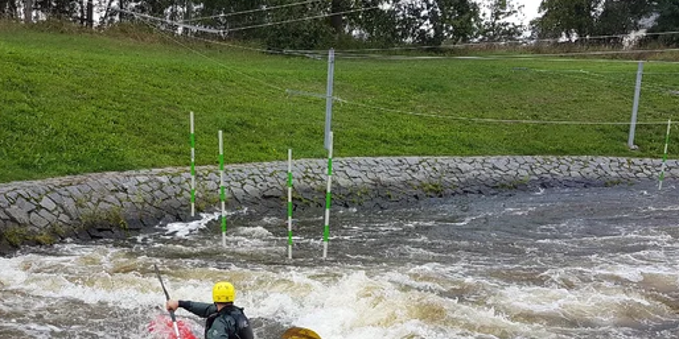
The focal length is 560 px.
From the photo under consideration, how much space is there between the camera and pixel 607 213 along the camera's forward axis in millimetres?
13355

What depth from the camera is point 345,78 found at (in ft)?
71.1

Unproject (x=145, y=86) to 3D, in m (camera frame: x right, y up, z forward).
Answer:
(-5.35, 2.30, 15.08)

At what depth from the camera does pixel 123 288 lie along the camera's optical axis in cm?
701

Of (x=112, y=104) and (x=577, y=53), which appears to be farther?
(x=577, y=53)

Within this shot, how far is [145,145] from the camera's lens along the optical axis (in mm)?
12086

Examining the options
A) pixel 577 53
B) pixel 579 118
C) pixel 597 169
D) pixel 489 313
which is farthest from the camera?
pixel 577 53

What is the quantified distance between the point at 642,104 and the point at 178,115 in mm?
17531

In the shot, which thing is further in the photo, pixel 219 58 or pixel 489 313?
pixel 219 58

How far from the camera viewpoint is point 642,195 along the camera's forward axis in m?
15.3

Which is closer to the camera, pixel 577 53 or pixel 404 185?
pixel 404 185

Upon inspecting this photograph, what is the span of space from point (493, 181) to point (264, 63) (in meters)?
11.3

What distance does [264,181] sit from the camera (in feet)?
39.6

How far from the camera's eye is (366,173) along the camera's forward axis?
1349cm

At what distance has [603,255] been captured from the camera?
9.95 m

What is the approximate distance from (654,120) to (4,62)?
824 inches

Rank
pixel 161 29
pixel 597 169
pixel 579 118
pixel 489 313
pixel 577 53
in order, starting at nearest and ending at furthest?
pixel 489 313
pixel 597 169
pixel 579 118
pixel 161 29
pixel 577 53

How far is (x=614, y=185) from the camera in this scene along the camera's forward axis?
16.4 metres

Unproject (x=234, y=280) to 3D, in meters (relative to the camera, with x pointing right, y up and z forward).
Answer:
(-1.43, -1.50, 7.58)

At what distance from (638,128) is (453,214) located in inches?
436

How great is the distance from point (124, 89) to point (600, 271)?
11.6 meters

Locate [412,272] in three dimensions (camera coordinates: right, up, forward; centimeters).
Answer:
(104, -149, 841)

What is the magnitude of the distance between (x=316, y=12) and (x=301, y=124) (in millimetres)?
13050
